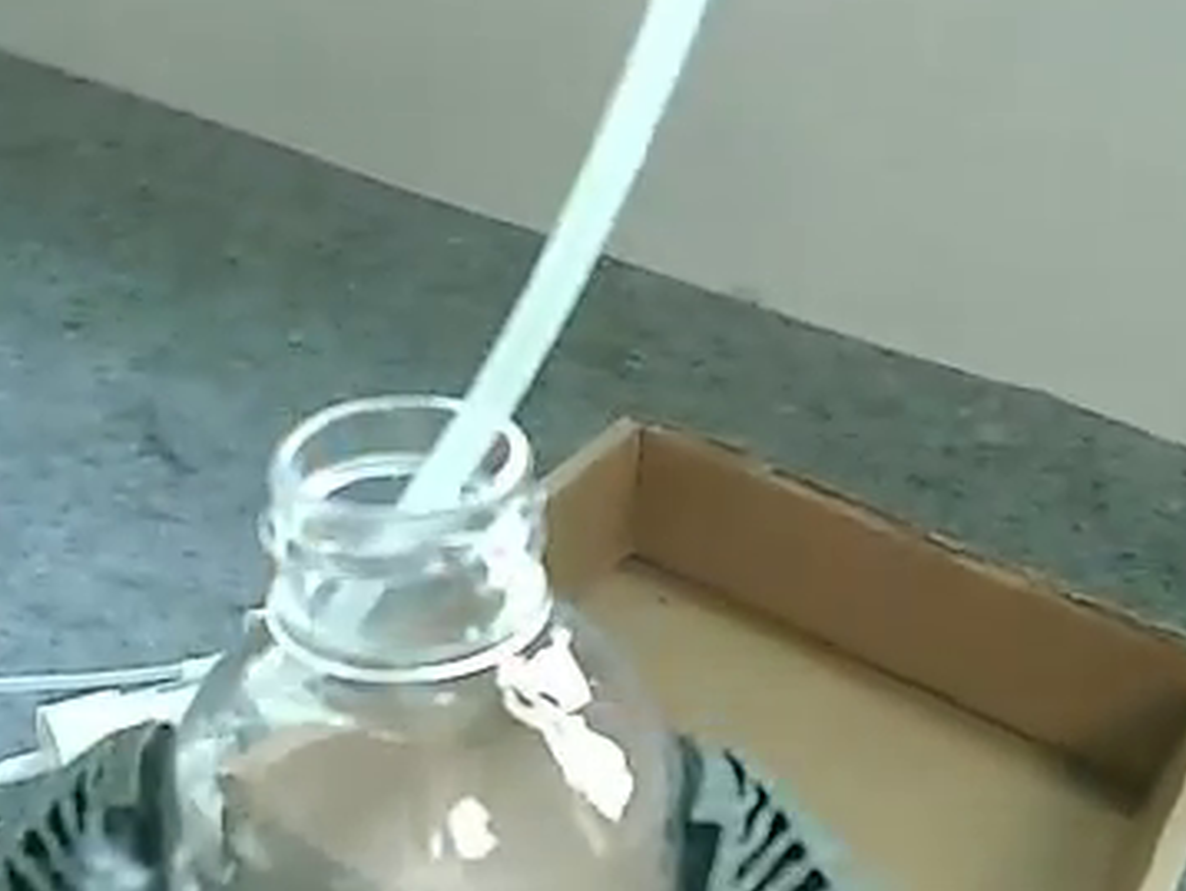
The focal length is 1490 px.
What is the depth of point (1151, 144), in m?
0.43
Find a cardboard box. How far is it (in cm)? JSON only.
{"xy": [1012, 743], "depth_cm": 34.8}
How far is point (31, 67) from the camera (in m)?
0.64
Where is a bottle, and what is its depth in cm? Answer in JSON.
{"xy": [429, 783], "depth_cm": 10.6}
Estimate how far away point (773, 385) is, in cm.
47.5
